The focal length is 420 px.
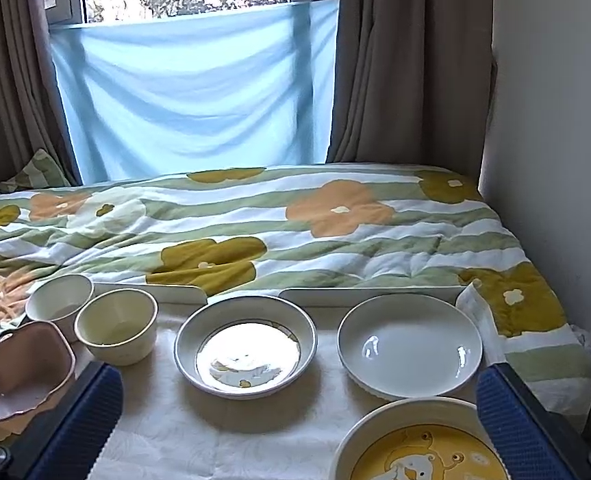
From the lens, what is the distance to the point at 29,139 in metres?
1.452

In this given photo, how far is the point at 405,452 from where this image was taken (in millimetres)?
366

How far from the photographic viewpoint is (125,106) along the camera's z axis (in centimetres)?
151.5

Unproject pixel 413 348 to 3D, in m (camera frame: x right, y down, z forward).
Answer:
(0.148, 0.135, 0.499)

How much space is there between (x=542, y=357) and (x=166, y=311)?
654mm

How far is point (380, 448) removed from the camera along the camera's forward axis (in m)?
0.370

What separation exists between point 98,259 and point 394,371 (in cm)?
84.3

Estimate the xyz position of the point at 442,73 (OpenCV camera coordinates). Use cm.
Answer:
(50.2, -57.4, 130.9)

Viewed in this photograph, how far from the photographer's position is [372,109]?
137.5cm

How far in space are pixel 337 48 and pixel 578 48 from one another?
0.775m

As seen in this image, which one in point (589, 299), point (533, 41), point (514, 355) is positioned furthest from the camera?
point (533, 41)

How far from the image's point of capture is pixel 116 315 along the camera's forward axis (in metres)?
0.525

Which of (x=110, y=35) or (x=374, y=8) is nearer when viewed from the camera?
(x=374, y=8)

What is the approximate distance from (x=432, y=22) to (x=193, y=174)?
0.959 m

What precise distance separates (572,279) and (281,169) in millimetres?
928

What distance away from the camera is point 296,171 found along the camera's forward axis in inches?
52.10

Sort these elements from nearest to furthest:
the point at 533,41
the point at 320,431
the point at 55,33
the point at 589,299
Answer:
the point at 320,431 < the point at 589,299 < the point at 533,41 < the point at 55,33

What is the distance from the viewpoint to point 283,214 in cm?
115.8

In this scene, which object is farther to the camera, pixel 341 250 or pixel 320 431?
pixel 341 250

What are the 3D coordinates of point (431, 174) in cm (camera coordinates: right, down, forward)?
(44.6, -21.5, 132.3)

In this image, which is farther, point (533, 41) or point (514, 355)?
point (533, 41)

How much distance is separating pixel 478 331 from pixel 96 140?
161.2 centimetres

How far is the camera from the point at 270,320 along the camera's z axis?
0.552 meters
